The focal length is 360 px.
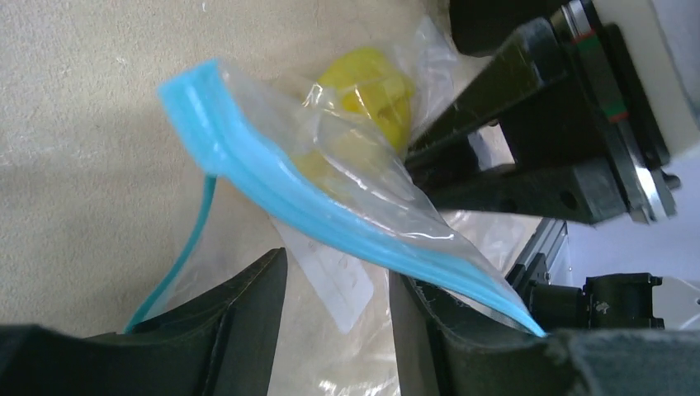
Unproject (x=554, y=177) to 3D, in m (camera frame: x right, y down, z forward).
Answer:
(0.074, -0.008, 0.131)

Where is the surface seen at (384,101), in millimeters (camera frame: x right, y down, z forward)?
(17, -57, 208)

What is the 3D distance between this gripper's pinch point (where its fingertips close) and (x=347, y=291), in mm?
78

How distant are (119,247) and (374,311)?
16.0 cm

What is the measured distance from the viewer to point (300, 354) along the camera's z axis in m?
0.191

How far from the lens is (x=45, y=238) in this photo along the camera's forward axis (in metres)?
0.113

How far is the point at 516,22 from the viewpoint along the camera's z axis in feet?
0.984

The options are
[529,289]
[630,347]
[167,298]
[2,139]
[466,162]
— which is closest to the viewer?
[630,347]

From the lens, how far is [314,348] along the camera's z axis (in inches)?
7.82

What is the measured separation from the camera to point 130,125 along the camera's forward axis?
5.20 inches

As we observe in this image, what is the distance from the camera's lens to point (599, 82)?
117 millimetres

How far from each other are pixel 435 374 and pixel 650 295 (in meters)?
0.428

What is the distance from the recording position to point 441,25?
325 mm

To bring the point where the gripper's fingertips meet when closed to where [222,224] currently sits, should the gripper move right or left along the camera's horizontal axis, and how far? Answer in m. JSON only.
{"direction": "left", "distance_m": 0.052}

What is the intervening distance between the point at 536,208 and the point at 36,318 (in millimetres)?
181

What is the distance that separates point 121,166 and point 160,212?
22 millimetres

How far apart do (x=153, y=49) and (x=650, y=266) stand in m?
0.800

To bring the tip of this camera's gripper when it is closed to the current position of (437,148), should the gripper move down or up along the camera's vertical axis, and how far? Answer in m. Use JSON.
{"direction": "up", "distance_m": 0.050}

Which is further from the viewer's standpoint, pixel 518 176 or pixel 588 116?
pixel 518 176

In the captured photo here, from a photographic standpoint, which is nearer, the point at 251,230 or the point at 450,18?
the point at 251,230

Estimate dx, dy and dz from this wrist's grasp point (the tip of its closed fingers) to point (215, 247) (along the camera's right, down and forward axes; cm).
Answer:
(-5.4, -0.4, 0.8)

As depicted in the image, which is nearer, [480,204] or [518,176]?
[518,176]

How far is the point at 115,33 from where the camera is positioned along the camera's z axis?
0.423ft

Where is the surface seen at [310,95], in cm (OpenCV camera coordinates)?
(-2.4, -5.7, 19.4)

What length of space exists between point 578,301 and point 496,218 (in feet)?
0.464

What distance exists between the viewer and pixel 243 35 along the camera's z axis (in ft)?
0.556

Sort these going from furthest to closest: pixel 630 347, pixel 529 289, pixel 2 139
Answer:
pixel 529 289 > pixel 2 139 > pixel 630 347
